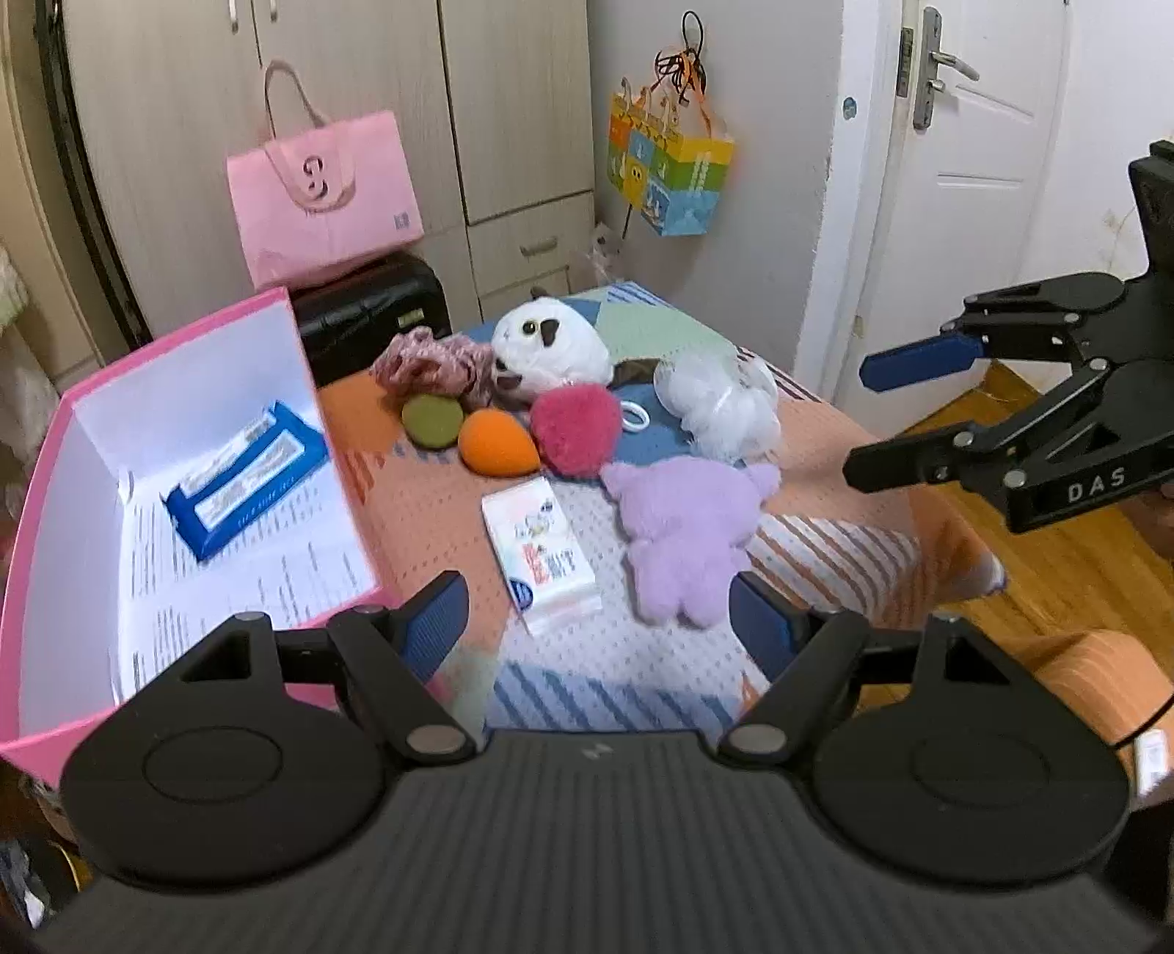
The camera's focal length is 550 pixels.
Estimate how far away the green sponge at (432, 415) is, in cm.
36.7
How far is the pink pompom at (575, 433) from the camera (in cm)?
34.9
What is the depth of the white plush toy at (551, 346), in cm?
38.0
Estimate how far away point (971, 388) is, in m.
1.404
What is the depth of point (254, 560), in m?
0.293
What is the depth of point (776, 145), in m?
0.744
